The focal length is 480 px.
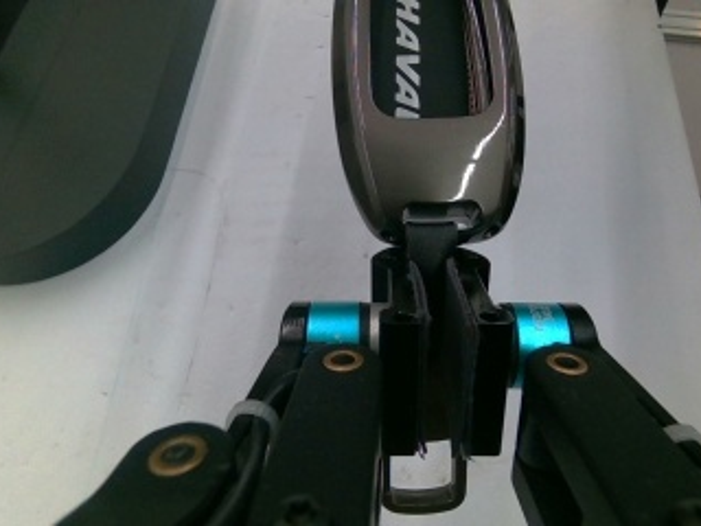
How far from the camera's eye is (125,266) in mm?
260

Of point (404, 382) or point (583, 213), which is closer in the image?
point (404, 382)

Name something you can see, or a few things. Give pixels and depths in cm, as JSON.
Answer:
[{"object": "key fob", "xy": [430, 121], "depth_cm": 9.1}]

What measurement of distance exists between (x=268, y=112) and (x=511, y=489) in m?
0.24

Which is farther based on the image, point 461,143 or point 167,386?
point 167,386

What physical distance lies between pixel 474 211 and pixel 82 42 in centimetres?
34.0

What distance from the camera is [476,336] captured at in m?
0.07

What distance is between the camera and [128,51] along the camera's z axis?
31.9cm

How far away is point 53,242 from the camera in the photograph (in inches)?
9.37

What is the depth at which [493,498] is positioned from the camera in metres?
0.20

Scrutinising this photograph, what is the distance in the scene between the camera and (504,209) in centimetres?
8.9

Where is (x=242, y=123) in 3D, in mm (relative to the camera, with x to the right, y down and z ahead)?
(-65, -84, 290)

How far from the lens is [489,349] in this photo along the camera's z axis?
7.1cm

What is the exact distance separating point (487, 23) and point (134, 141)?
0.21 metres

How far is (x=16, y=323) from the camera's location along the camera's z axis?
25.2 cm

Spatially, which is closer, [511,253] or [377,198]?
[377,198]

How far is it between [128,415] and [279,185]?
0.457 feet

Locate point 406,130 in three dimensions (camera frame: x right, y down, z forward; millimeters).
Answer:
(11, -25, 91)
